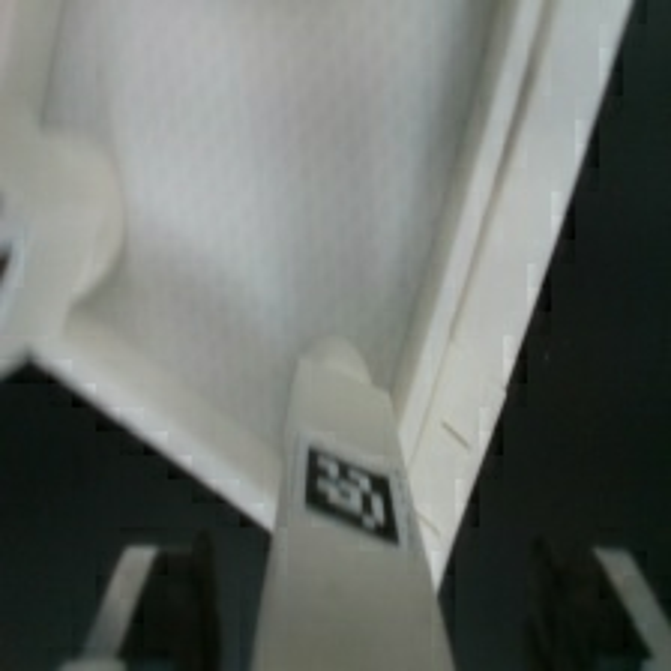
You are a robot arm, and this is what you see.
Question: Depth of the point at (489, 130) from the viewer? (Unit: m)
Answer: About 0.152 m.

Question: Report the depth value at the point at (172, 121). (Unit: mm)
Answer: Its depth is about 174 mm.

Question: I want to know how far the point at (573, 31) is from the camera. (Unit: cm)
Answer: Somewhere near 14.8 cm.

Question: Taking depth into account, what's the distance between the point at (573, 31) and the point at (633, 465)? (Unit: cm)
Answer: I'd say 10.9 cm.

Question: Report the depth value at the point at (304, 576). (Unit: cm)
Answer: Roughly 8.3 cm.

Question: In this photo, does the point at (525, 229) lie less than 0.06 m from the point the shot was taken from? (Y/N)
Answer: N

